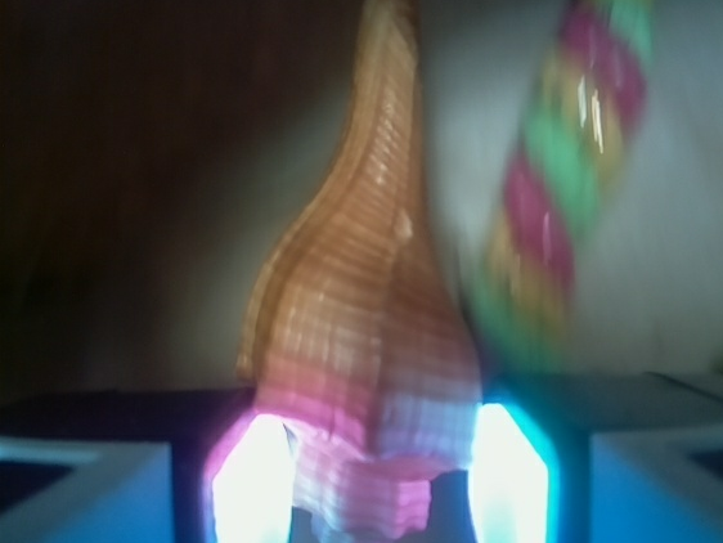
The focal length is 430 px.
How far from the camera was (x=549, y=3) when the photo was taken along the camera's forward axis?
0.274 ft

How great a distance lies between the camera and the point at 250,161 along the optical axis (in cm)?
9.0

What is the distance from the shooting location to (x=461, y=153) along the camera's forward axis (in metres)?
0.09

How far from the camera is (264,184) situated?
0.09 m

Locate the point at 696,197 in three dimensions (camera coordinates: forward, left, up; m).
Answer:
(0.079, -0.066, 0.014)

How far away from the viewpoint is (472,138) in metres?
0.09

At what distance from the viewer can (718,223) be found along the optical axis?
0.255 ft

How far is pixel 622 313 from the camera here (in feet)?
0.27

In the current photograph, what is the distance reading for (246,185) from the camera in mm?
90

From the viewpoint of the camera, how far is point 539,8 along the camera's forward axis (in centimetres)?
8.4
